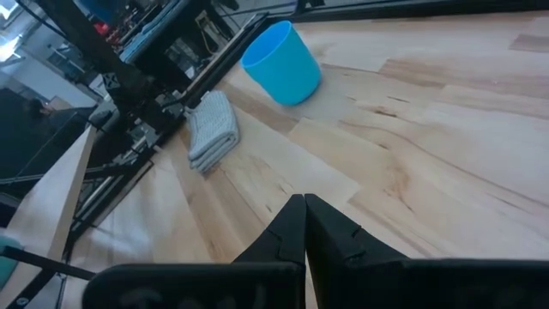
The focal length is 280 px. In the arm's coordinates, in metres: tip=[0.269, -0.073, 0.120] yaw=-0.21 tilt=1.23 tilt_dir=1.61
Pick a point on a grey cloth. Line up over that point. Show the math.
Grey cloth: at (212, 119)
Going straight down, the gripper lands at: (406, 303)
Error right in the image: about -0.236 m
Error up in the image: about 0.353 m
Image right, in the arm's axes = (cos(yaw), sin(yaw)) = (cos(-0.21), sin(-0.21)) = (0.978, -0.208)
Image up, in the arm's axes = (-sin(yaw), cos(yaw)) = (0.208, 0.978)
Move = error right * image right + error up * image up = -0.236 * (0.978, -0.208) + 0.353 * (0.208, 0.978) = (-0.157, 0.394) m
Goal = tip + move = (0.269, -0.073) + (-0.157, 0.394) = (0.112, 0.321) m
Distance to move = sqrt((-0.157)^2 + 0.394^2) = 0.424 m
Lined up to begin with (within 0.02 m)? 0.424 >= 0.02, so no
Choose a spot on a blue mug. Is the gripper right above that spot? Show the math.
Blue mug: at (279, 63)
Going straight down, the gripper lands at: (406, 303)
Error right in the image: about -0.049 m
Error up in the image: about 0.271 m
Image right, in the arm's axes = (cos(yaw), sin(yaw)) = (cos(-0.21), sin(-0.21)) = (0.978, -0.208)
Image up, in the arm's axes = (-sin(yaw), cos(yaw)) = (0.208, 0.978)
Move = error right * image right + error up * image up = -0.049 * (0.978, -0.208) + 0.271 * (0.208, 0.978) = (0.008, 0.275) m
Goal = tip + move = (0.269, -0.073) + (0.008, 0.275) = (0.277, 0.202) m
Distance to move = sqrt(0.008^2 + 0.275^2) = 0.275 m
Lined up (within 0.02 m)? 0.275 >= 0.02, so no
